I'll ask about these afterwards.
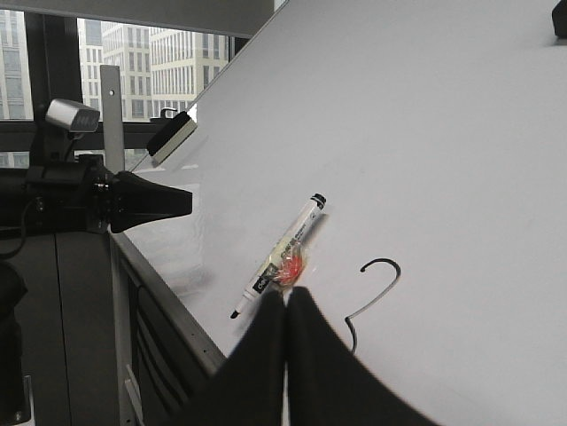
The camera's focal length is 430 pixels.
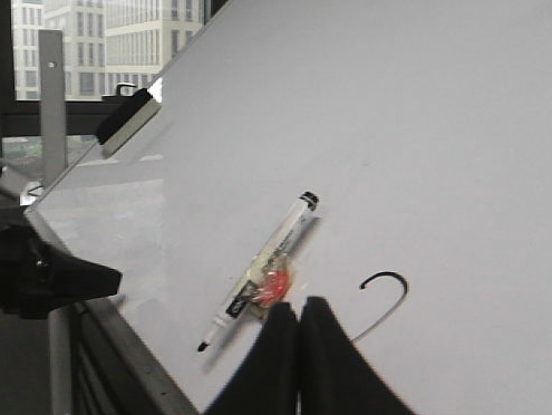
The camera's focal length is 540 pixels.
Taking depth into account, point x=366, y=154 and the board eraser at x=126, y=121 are 0.53 metres apart.
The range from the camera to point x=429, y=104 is 0.43 metres.
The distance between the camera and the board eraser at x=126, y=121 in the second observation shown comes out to 0.86 metres.
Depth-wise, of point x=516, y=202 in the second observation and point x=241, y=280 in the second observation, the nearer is point x=516, y=202 in the second observation.
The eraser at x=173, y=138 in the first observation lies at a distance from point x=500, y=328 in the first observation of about 0.73 metres.
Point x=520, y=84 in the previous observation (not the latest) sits 0.37 metres from the camera.
